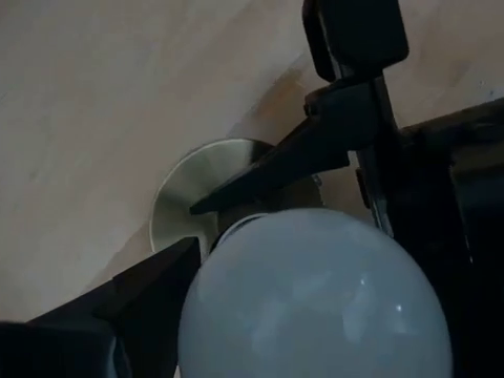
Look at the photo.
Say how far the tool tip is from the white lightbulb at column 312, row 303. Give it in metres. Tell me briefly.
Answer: Right now, the white lightbulb at column 312, row 303 is 0.048 m from the gripper tips.
